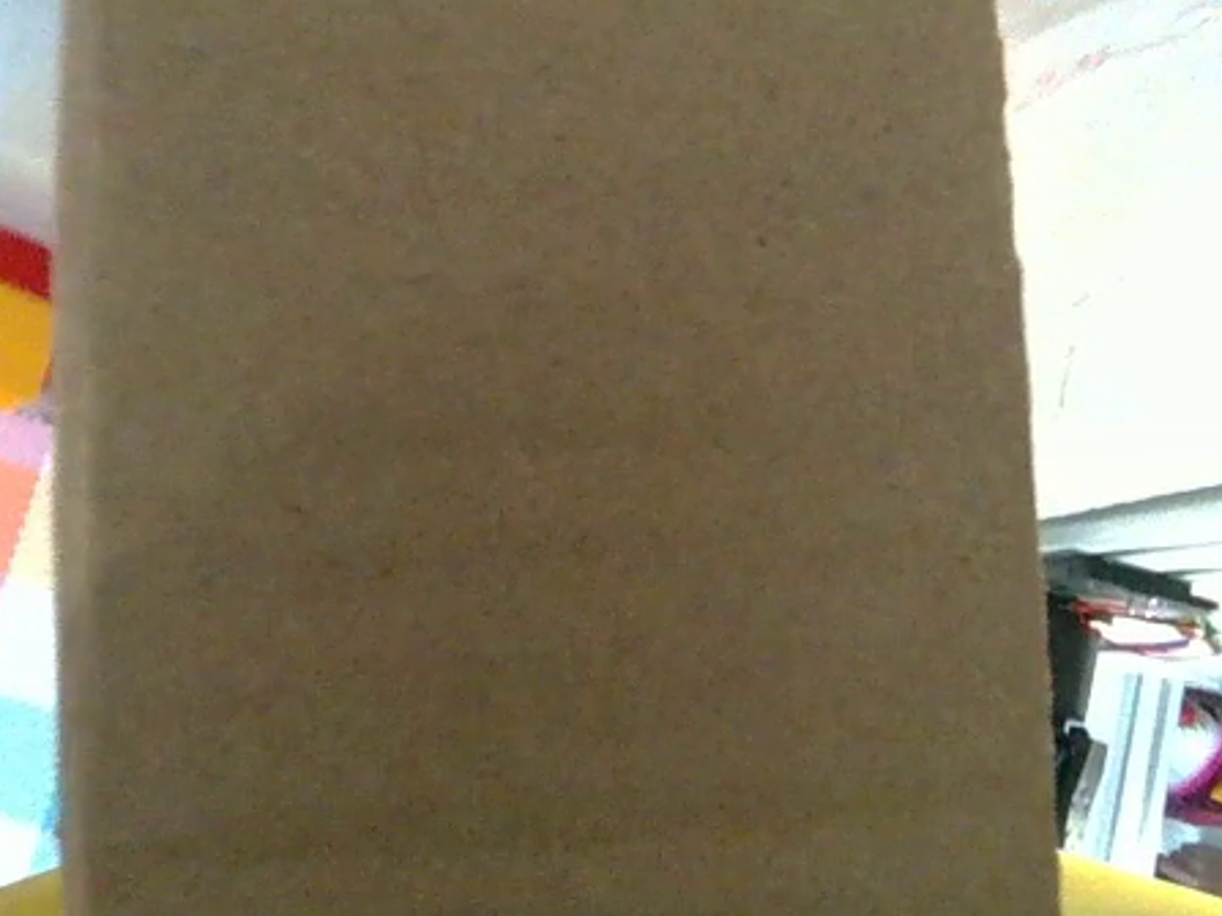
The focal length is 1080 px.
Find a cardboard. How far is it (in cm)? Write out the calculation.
Pixel: (523, 488)
Edge pixels: (58, 459), (1029, 459)
Span in pixels = 1029 − 58 = 971 px
True span ≈ 5.3 cm
Depth = focal length × true span ÷ span in pixels = 1080 × 5.3 ÷ 971 = 5.9 cm
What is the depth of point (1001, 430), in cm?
6.0
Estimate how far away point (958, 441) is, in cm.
6.0
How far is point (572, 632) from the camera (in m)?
0.058
